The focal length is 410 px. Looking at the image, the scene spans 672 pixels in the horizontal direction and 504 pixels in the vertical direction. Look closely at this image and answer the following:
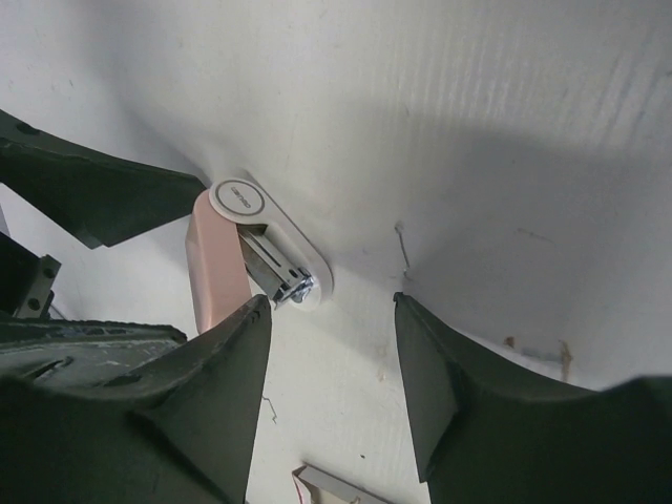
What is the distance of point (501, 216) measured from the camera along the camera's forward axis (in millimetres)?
119

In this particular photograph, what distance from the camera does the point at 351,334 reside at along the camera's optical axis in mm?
175

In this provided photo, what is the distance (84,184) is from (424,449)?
0.602 feet

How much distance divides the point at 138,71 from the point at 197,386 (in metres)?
0.204

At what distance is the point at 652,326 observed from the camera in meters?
0.103

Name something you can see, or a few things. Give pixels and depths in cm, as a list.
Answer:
- metal magazine [275, 268]: 16.6 cm

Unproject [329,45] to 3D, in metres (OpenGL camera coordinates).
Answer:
(-0.003, 0.071, -0.137)

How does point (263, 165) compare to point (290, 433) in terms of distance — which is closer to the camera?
point (263, 165)

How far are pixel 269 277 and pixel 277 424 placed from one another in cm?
11.7

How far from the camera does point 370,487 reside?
202 mm

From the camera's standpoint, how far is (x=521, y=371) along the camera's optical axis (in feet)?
0.262

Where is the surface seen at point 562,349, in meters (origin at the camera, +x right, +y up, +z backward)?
(0.066, -0.028, -0.119)

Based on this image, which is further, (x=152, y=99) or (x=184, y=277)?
(x=184, y=277)

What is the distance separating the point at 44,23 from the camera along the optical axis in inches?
10.52

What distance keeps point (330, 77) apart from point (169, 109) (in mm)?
107

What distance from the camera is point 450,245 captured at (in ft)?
0.432

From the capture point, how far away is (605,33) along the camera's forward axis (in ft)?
0.298

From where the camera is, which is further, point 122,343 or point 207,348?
point 122,343
